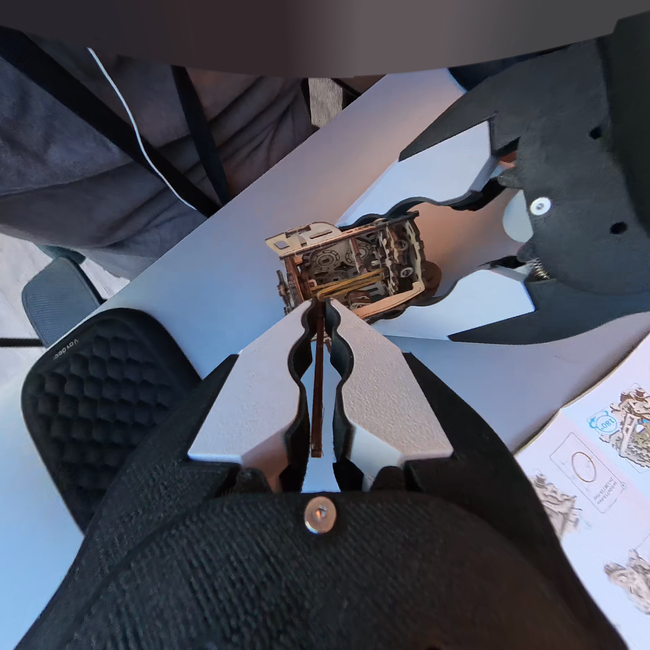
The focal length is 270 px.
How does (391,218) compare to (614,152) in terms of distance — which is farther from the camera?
(391,218)

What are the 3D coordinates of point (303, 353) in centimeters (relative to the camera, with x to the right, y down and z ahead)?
(-0.8, 1.1, 10.3)

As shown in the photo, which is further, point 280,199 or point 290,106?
point 290,106

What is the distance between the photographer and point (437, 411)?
0.075 meters

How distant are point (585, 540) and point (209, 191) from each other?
1.285 ft

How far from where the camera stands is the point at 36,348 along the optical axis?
3.417ft

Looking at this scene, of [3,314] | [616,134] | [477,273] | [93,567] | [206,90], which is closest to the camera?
[93,567]

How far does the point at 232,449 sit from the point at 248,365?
1.19 inches

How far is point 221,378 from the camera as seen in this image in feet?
0.281

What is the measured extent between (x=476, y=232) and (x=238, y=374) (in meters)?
0.222

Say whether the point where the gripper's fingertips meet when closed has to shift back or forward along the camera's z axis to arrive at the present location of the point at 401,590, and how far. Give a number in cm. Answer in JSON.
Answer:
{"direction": "back", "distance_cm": 11.2}

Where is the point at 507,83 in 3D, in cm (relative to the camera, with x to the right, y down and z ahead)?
(6.6, -8.7, 9.9)

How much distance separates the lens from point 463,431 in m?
0.069

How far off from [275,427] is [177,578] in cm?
3.2

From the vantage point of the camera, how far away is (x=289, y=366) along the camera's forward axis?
0.091 m

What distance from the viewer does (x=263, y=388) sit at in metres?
0.082

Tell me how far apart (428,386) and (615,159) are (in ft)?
0.297

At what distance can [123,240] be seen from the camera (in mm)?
260

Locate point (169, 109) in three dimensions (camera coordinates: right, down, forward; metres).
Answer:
(-0.107, -0.149, 0.189)

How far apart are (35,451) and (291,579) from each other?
306mm

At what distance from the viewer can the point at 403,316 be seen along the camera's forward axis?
0.518ft

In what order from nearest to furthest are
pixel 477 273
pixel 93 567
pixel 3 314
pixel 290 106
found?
pixel 93 567 → pixel 477 273 → pixel 290 106 → pixel 3 314

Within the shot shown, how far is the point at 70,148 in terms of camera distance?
175 millimetres

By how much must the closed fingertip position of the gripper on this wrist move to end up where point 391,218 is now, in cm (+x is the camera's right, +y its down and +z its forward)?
(3.9, -4.7, 0.1)

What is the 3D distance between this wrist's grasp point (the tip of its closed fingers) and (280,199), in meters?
0.139

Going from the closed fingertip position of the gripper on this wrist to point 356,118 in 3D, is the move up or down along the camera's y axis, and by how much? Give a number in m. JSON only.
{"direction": "up", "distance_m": 0.174}

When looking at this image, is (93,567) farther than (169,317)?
No
